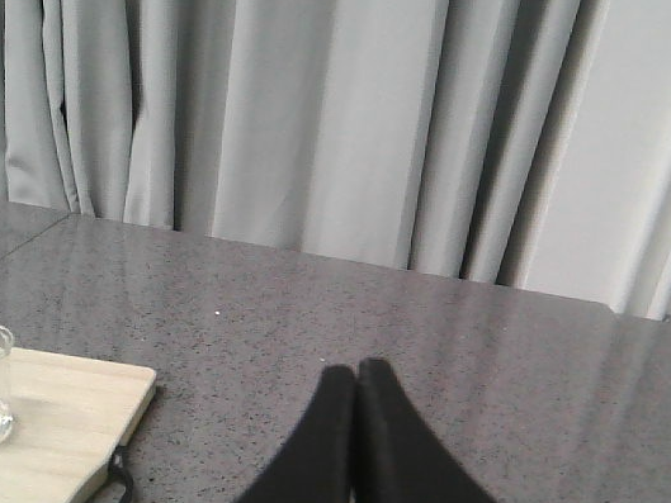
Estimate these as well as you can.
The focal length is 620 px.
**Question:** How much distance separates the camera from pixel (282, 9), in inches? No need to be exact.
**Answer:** It's 27 in away.

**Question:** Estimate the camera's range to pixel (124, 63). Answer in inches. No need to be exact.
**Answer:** The camera is 28 in from pixel (124, 63).

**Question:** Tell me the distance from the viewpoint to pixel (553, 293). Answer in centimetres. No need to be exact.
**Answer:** Maybe 78 cm.

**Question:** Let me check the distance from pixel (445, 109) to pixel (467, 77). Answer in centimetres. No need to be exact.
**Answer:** It comes to 4 cm.

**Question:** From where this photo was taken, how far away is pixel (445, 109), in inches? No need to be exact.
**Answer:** Roughly 28 in.

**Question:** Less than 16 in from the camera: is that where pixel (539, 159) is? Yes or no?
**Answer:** no

